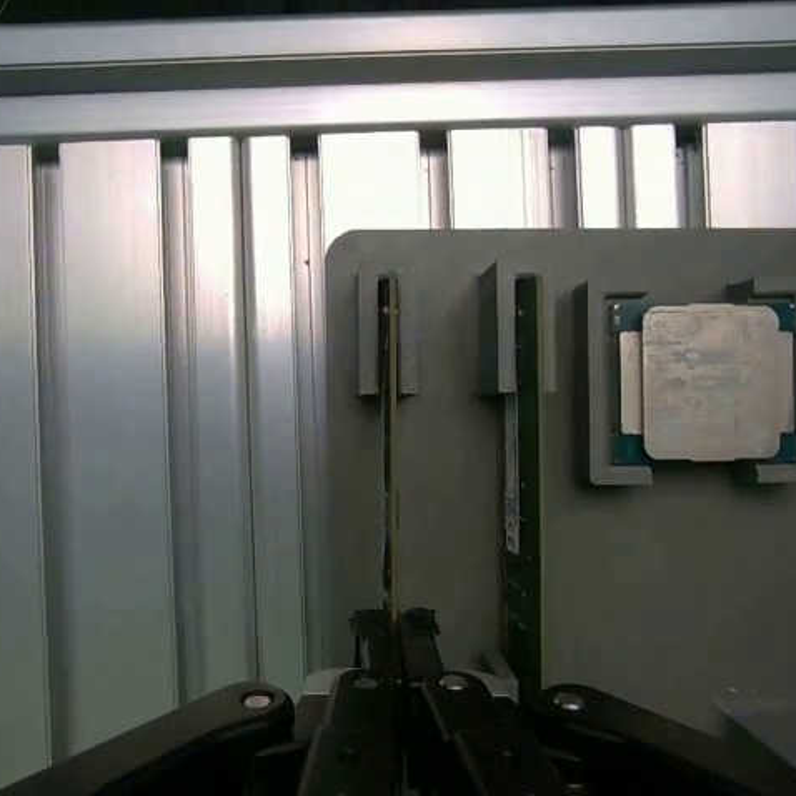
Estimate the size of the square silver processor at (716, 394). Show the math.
Real span ~ 4.3 cm
Endpoints: (716, 305), (716, 460)
Apparent span = 460 - 305 = 155 px
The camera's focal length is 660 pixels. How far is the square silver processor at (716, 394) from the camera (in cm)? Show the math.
Distance from the camera = focal length * real span / apparent span = 660 * 4.3 / 155 = 18.3 cm
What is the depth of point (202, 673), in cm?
19.7
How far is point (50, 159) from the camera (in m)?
0.205
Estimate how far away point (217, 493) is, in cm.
19.9
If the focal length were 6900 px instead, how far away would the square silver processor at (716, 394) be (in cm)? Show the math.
Distance from the camera = focal length * real span / apparent span = 6900 * 4.3 / 155 = 191.4 cm
